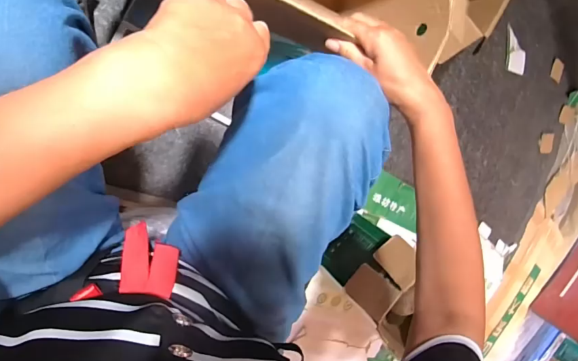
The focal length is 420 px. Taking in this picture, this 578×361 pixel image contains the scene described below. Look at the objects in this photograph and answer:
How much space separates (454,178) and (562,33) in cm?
107.0

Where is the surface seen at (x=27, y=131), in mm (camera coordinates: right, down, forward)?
(-126, -23, 174)

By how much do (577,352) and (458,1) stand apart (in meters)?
2.329

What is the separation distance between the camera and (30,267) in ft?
0.963

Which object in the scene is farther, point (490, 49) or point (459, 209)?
point (490, 49)

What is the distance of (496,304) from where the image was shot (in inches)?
50.66

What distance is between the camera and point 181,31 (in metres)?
0.208

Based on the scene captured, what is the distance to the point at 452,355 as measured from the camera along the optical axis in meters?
0.307

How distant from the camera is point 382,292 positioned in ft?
2.254

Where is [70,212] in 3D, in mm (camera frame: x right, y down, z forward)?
(-177, 28, 307)

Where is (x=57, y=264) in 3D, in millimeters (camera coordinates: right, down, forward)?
(-198, 77, 318)

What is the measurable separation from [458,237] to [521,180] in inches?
38.92

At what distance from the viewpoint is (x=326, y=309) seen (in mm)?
954

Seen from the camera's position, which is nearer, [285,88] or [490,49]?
[285,88]

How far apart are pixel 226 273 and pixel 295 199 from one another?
0.385 ft

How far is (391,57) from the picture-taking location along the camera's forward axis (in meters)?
0.377

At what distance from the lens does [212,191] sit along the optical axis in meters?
0.411

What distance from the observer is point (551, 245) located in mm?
1409

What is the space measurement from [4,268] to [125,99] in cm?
21.1

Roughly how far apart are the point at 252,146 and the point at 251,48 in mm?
132
